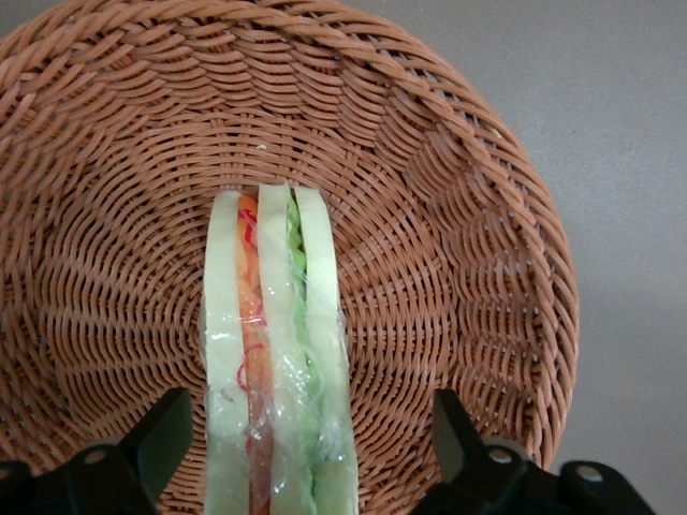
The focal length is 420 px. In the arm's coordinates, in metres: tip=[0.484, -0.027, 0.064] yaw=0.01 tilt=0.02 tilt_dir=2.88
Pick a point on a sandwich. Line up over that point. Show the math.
Sandwich: pixel (282, 354)
Where the gripper would land: (315, 396)
Gap right in the image: about -0.010 m
Gap up in the image: about 0.023 m
Image right, in the arm's axes = (cos(yaw), sin(yaw)) = (cos(0.01), sin(0.01)) = (1.000, 0.010)
Image up, in the arm's axes = (-sin(yaw), cos(yaw)) = (-0.010, 1.000)
Move = gap right * image right + gap up * image up = -0.010 * (1.000, 0.010) + 0.023 * (-0.010, 1.000) = (-0.010, 0.023) m
Target = tip + move = (0.484, -0.027) + (-0.010, 0.023) = (0.474, -0.004) m
Distance to move = sqrt((-0.010)^2 + 0.023^2) = 0.025 m
Lined up to begin with (within 0.02 m)? 0.025 >= 0.02, so no
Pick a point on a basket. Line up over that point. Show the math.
Basket: pixel (451, 215)
Where the gripper would land: (315, 396)
Gap right in the image: about 0.060 m
Gap up in the image: about 0.068 m
Image right, in the arm's axes = (cos(yaw), sin(yaw)) = (cos(0.01), sin(0.01)) = (1.000, 0.010)
Image up, in the arm's axes = (-sin(yaw), cos(yaw)) = (-0.010, 1.000)
Move = gap right * image right + gap up * image up = 0.060 * (1.000, 0.010) + 0.068 * (-0.010, 1.000) = (0.059, 0.069) m
Target = tip + move = (0.484, -0.027) + (0.059, 0.069) = (0.543, 0.042) m
Distance to move = sqrt(0.059^2 + 0.069^2) = 0.091 m
Lined up to begin with (within 0.02 m)? 0.091 >= 0.02, so no
